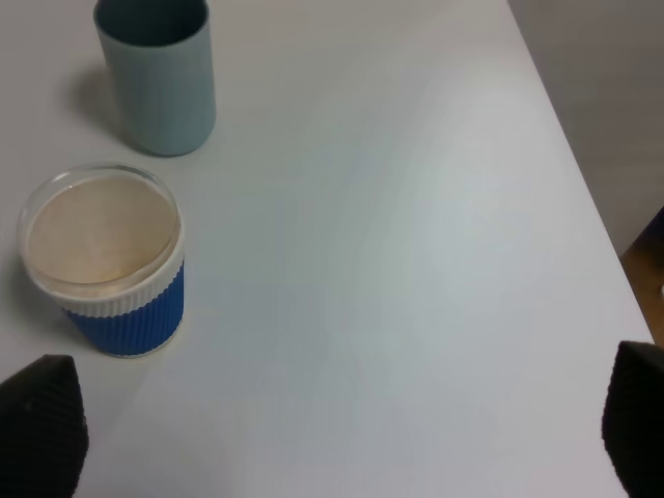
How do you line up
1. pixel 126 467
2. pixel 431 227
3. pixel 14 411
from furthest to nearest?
pixel 431 227
pixel 126 467
pixel 14 411

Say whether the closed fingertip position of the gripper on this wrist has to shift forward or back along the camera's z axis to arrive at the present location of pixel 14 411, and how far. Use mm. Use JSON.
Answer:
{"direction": "back", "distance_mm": 27}

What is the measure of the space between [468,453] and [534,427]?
0.044 m

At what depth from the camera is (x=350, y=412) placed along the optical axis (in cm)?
35.2

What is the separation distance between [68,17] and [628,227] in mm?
937

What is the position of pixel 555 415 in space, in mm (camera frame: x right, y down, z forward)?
(127, 95, 367)

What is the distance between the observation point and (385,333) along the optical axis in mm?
385

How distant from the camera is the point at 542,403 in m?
0.371

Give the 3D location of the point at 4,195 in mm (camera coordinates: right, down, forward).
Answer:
(-213, -35, 412)

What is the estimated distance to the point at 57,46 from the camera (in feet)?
1.663

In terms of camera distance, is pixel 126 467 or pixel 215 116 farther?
pixel 215 116

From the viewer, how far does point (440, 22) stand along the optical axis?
1.962ft

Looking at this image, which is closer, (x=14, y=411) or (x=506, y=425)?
(x=14, y=411)

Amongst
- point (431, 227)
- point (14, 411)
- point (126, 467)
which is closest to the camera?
point (14, 411)

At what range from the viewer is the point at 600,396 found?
0.378 m

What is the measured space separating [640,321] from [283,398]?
0.784 ft

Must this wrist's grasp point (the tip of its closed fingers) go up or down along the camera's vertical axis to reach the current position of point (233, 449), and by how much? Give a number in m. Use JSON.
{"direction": "down", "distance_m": 0.074}

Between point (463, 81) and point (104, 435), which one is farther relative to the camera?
point (463, 81)

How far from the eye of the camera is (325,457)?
33.5 cm

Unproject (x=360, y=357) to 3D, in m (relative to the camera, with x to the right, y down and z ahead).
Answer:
(0.016, 0.064, 0.373)

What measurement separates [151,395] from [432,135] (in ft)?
0.952

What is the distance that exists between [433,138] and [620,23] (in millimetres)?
405

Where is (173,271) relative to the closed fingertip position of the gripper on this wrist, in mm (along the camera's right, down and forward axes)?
(-80, -19, 187)

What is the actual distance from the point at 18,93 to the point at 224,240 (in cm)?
20.1

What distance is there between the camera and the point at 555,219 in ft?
1.514

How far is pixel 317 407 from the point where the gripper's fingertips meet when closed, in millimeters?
238

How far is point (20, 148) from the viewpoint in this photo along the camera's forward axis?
43.7cm
